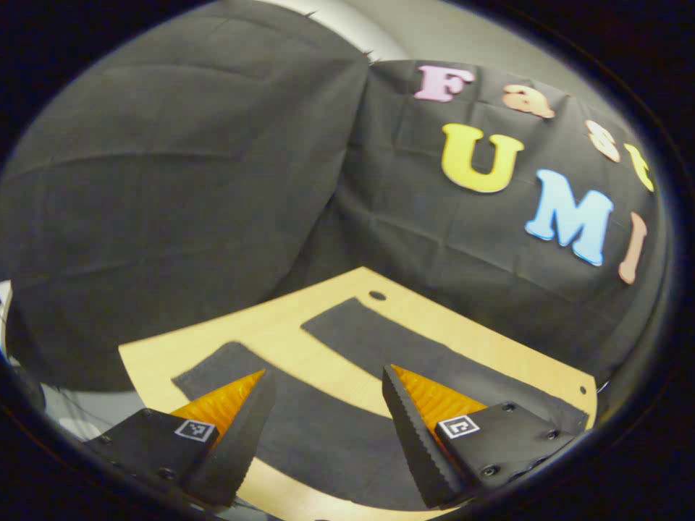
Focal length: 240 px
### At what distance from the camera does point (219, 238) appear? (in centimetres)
96.0 centimetres

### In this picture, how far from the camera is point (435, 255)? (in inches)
41.4 inches

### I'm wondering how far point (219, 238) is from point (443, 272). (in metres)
1.076 metres

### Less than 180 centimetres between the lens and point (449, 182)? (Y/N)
Y

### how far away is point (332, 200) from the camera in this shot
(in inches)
58.1 inches

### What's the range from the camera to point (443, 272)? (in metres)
1.027 metres

